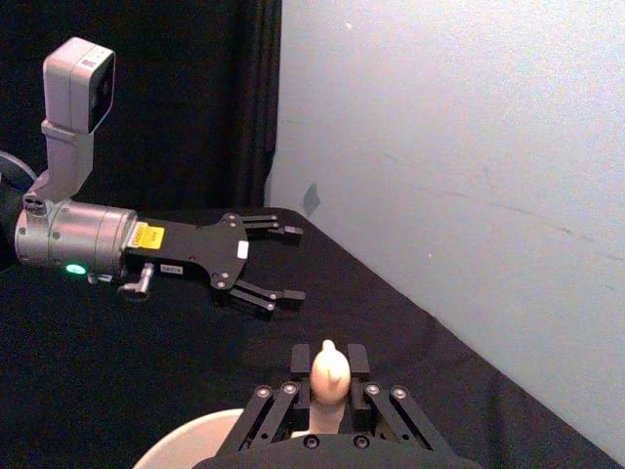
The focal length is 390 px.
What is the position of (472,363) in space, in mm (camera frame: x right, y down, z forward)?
(184, 147, 435)

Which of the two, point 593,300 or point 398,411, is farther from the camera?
point 593,300

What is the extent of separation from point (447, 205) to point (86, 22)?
0.724m

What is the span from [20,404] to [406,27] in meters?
0.604

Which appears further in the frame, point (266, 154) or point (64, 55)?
point (266, 154)

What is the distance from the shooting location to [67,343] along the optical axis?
38.0cm

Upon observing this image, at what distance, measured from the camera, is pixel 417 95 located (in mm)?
522

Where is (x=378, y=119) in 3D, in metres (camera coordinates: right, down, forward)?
(0.105, -0.178, 0.594)

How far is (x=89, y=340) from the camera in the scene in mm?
388

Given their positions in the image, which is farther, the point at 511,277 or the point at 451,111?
the point at 451,111

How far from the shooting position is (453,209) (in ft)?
1.588

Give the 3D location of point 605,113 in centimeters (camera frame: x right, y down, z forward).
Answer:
(25.8, -10.6, 33.3)

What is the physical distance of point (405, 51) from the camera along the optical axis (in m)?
0.534

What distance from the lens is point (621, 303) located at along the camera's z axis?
1.094ft

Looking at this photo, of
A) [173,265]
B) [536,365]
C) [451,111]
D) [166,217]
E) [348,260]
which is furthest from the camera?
[166,217]

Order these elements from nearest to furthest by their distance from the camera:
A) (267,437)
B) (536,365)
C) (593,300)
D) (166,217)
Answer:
(267,437), (593,300), (536,365), (166,217)

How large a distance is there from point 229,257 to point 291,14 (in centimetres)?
68.6

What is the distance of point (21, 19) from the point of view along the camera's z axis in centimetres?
66.3

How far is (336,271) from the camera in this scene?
23.95 inches

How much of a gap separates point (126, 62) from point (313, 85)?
378mm

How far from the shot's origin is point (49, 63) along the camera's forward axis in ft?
0.659

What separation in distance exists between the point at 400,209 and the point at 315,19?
0.425 metres

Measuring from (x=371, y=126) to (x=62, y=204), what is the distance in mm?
452
